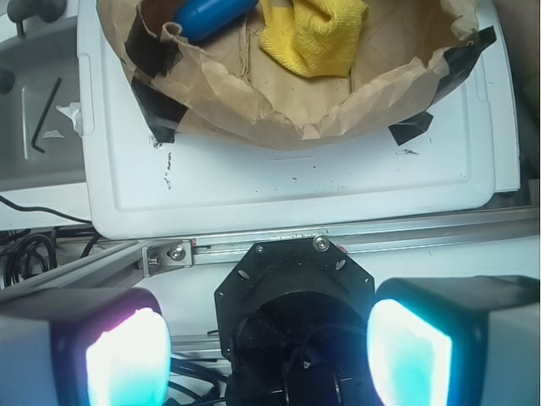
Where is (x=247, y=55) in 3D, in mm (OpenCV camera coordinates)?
(-10, -149, 269)

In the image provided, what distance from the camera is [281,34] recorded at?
261 mm

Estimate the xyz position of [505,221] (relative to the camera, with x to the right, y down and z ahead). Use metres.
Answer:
(0.267, 0.015, 0.278)

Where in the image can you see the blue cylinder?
(211, 14)

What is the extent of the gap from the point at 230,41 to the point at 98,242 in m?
0.257

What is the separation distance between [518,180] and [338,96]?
0.709ft

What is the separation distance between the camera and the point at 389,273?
28.9 cm

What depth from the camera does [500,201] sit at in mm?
278

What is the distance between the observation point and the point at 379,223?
284 mm

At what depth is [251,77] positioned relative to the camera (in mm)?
272

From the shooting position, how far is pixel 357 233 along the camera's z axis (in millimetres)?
285

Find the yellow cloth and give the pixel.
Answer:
(313,35)

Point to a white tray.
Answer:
(288,183)

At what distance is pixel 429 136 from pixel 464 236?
112mm

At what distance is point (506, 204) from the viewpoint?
27.9 cm

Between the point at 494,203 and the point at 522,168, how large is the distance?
51 millimetres

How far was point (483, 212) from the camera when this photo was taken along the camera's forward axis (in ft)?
0.914
